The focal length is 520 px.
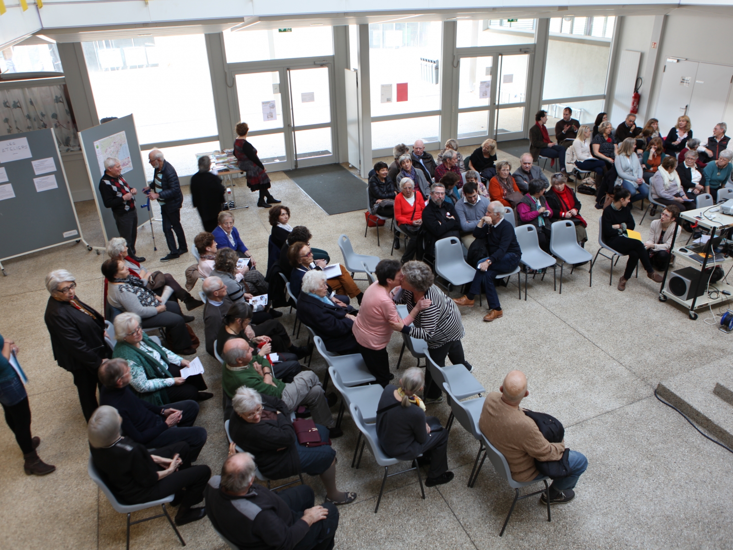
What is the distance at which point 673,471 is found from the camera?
163 inches

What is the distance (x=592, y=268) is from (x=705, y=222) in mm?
1784

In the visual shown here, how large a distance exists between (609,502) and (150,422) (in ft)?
11.5

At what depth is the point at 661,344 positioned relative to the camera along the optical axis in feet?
18.6

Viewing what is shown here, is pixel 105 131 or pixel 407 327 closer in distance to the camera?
pixel 407 327

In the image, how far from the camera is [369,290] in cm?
444

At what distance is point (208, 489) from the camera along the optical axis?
297cm

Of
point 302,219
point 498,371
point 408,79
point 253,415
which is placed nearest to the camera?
point 253,415

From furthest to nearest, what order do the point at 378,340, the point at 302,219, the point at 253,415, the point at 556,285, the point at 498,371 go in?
1. the point at 302,219
2. the point at 556,285
3. the point at 498,371
4. the point at 378,340
5. the point at 253,415

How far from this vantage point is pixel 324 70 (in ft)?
35.7

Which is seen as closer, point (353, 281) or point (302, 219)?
point (353, 281)

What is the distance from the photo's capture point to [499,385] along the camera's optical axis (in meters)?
5.05

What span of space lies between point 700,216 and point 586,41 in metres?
9.07

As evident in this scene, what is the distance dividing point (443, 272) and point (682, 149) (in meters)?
6.46

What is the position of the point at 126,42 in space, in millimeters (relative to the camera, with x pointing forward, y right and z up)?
(9651, -4420, 4273)

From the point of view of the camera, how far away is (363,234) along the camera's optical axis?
8.42 metres

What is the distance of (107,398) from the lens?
3.59 meters

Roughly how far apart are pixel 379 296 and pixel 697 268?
4.49m

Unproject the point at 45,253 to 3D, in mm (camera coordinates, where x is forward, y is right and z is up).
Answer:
(8181, -4984, 338)

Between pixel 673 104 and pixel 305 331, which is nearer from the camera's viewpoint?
pixel 305 331

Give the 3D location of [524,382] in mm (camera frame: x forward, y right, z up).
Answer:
(3340, 1032, -700)

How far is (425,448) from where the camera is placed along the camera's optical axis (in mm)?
3761

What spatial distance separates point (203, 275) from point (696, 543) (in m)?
4.82
